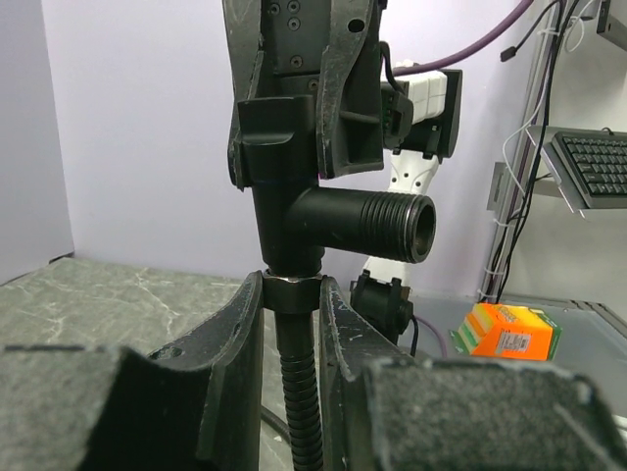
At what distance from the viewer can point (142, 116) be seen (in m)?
0.845

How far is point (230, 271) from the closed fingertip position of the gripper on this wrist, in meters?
0.803

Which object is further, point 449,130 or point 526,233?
point 526,233

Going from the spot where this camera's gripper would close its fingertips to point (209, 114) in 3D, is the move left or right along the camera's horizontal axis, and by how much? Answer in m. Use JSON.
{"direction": "left", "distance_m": 0.216}

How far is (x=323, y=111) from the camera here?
135mm

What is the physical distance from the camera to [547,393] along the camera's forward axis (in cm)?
3.5

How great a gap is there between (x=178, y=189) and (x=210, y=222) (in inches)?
4.04

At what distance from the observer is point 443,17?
2.409 ft

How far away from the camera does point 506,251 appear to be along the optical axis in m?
0.794

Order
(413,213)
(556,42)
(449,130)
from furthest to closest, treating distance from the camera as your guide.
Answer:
(556,42)
(449,130)
(413,213)

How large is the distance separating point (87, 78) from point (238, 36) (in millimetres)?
849

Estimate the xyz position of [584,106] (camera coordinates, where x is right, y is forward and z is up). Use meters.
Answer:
(0.566, 0.789, 0.273)

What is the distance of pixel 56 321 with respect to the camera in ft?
2.201

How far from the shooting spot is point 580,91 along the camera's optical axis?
2.564 ft

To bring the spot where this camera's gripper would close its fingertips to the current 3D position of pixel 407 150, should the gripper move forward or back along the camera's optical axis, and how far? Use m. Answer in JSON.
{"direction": "forward", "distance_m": 0.404}

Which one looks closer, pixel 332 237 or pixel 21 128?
pixel 332 237

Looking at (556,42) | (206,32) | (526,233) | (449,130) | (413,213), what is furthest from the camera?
(526,233)

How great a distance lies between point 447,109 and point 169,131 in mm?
604

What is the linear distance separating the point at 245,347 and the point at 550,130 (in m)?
0.734

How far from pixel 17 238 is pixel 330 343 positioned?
0.979m

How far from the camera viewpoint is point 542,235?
0.893 metres

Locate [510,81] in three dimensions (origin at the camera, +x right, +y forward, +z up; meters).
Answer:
(0.395, 0.755, 0.310)

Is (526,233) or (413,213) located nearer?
(413,213)

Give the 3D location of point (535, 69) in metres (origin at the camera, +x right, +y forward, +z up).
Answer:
(0.414, 0.704, 0.313)

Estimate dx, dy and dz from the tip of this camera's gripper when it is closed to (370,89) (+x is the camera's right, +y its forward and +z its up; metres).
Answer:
(0.034, 0.034, 0.088)

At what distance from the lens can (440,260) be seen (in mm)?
868

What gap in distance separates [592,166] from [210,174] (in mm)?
731
